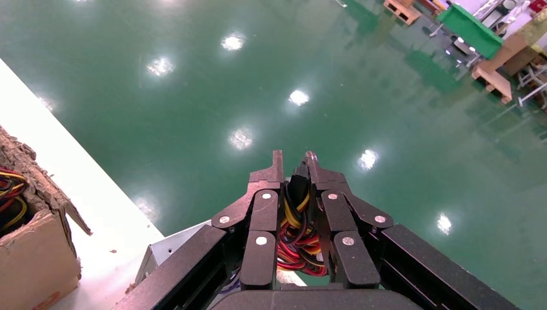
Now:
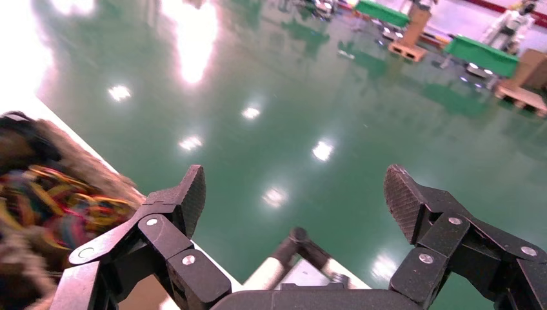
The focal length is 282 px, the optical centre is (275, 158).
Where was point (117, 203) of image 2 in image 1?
[11, 177]
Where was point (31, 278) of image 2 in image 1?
out of view
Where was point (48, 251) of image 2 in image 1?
out of view
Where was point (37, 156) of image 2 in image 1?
out of view
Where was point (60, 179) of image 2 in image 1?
out of view
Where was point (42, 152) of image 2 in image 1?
out of view
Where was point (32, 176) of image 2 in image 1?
out of view
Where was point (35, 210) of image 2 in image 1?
out of view
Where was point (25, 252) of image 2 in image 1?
out of view
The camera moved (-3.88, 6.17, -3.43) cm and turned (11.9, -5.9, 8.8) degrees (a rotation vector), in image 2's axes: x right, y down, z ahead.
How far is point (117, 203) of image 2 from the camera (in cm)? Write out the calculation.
Match in image 1: (11, 177)
Lens distortion: small
Without the rotation = (11, 177) rotated by (-11.9, 5.9, -8.8) degrees = (60, 270)
Disparity in y = 270 - 203 = 67 px
Pixels from centre = 270 - 158 = 112 px
Depth = (focal length * move down - pixels from centre * move ahead) / disparity = (282 * 6.17 - 112 * (-3.43)) / 67 = (1739.94 - (-384.16)) / 67 = 2124.1 / 67 = 31.7 cm
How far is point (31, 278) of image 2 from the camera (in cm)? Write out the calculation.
Match in image 1: out of view, so can't triangulate
Depth by eye ~ 26.3 cm
